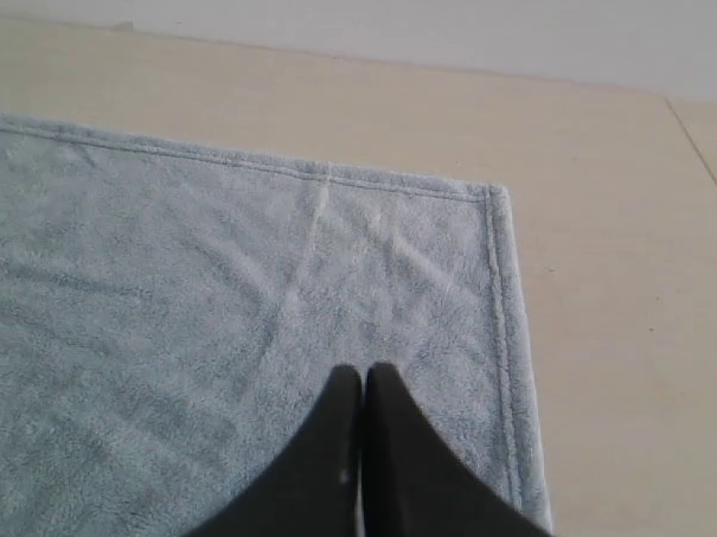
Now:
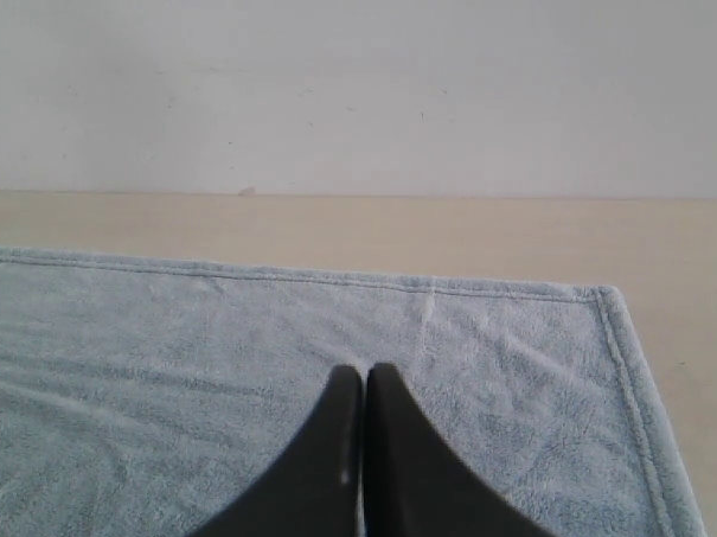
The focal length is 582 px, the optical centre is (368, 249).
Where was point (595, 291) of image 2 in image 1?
[485, 190]
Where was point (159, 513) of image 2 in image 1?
[31, 427]
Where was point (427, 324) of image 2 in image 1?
[318, 219]
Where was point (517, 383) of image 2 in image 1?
[399, 289]
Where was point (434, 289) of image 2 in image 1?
[329, 178]
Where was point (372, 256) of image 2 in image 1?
[266, 130]
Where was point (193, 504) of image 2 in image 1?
[68, 417]
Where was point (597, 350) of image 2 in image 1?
[477, 255]
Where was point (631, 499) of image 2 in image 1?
[483, 409]
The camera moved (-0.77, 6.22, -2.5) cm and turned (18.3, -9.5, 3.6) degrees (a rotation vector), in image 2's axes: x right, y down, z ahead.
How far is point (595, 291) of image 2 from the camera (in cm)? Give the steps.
Match in image 1: (485, 190)
Lens distortion: small
With the camera's turn undone = (485, 190) rotated by (-18.3, 9.5, -3.6) degrees = (595, 369)
Disparity in y = 369 - 291 = 78 px
Pixels from centre = 369 - 249 = 120 px
Depth = (focal length * move down - pixels from centre * move ahead) / disparity = (582 * 6.22 - 120 * (-2.5)) / 78 = (3620.04 - (-300)) / 78 = 3920.04 / 78 = 50.3 cm
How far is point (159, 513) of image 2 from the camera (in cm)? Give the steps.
Match in image 1: (31, 427)
Lens distortion: small
With the camera's turn undone = (31, 427) rotated by (-18.3, 9.5, -3.6) degrees = (125, 656)
Disparity in y = 656 - 513 = 143 px
Pixels from centre = 656 - 249 = 407 px
Depth = (focal length * move down - pixels from centre * move ahead) / disparity = (582 * 6.22 - 407 * (-2.5)) / 143 = (3620.04 - (-1017.5)) / 143 = 4637.54 / 143 = 32.4 cm
